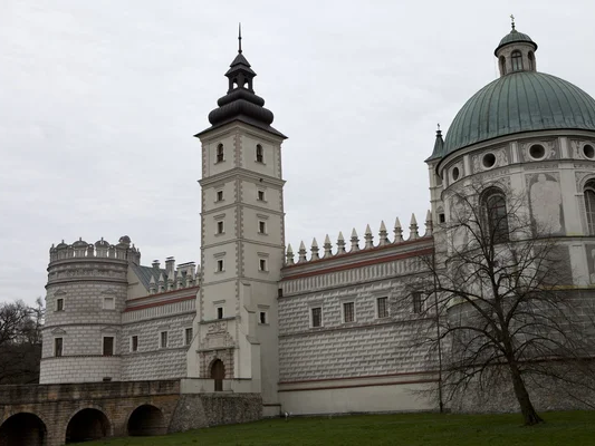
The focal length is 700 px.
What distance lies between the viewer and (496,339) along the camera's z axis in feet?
74.2

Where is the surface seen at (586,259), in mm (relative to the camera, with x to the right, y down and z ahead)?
(11794, 1480, 28522)

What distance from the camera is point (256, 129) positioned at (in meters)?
46.1

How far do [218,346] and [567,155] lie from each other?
23.1 meters

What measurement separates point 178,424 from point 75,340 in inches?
796

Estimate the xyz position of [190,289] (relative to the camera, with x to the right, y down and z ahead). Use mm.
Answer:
(-7567, 4693, 49941)

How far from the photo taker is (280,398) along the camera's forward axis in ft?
139

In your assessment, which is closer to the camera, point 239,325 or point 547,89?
point 547,89

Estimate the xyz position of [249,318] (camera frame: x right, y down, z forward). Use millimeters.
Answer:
(-2834, 5638, 41689)

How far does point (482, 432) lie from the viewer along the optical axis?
21625 mm

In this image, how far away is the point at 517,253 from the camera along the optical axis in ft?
79.1

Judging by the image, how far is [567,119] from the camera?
30026mm

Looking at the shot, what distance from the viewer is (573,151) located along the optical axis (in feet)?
97.7

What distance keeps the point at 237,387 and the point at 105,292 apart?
1923cm

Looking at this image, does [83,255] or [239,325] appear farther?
[83,255]

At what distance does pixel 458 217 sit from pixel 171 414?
758 inches

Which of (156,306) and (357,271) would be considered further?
(156,306)

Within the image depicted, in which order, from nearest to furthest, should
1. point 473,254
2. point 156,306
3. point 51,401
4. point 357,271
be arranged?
point 473,254 < point 51,401 < point 357,271 < point 156,306

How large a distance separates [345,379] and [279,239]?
35.2ft

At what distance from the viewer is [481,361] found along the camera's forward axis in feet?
85.6

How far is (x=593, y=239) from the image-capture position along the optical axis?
28.8 metres

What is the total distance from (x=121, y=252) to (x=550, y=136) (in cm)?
3673

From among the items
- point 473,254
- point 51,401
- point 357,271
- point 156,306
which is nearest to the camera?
point 473,254
